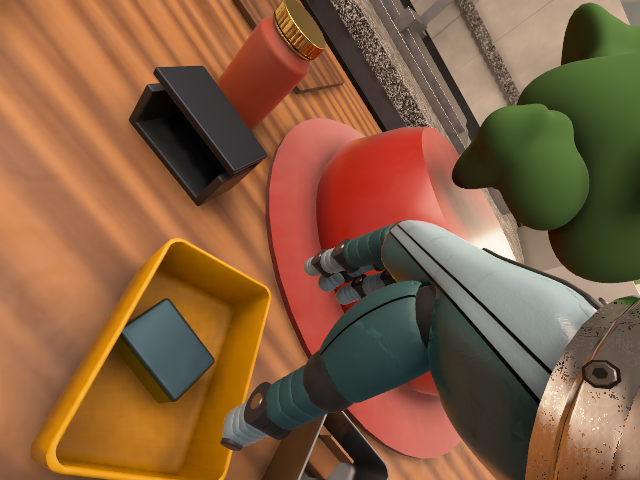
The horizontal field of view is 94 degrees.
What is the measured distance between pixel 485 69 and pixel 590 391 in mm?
2392

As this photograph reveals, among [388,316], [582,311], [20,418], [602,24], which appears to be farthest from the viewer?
[602,24]

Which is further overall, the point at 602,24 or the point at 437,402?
the point at 437,402

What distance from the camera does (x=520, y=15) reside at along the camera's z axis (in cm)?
171.7

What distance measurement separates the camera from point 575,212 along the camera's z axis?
0.301 m

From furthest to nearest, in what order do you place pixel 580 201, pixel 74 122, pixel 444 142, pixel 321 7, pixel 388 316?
1. pixel 321 7
2. pixel 444 142
3. pixel 580 201
4. pixel 74 122
5. pixel 388 316

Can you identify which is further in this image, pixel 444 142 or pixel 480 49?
pixel 480 49

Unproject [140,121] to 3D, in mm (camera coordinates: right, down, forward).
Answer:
(-167, -111, 277)

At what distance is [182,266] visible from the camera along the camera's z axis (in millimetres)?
231

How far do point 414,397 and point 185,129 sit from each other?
1.462 feet

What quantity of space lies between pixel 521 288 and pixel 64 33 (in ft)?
1.280

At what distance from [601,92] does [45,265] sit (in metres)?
0.507

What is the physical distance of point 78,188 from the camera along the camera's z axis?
22.6cm

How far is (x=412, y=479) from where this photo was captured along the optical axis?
14.51 inches

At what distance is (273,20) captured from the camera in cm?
30.7

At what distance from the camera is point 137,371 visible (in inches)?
7.74

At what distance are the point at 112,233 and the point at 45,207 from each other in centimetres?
4.2

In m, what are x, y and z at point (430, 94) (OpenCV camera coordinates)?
(0.535, -0.705, 1.440)

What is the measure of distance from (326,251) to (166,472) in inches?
7.14

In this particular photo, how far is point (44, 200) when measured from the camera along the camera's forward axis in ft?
0.684

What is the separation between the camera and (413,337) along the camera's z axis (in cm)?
7.4

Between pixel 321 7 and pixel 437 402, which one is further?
pixel 321 7

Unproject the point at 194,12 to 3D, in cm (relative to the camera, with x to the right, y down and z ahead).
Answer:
(-17.4, -31.6, 41.2)
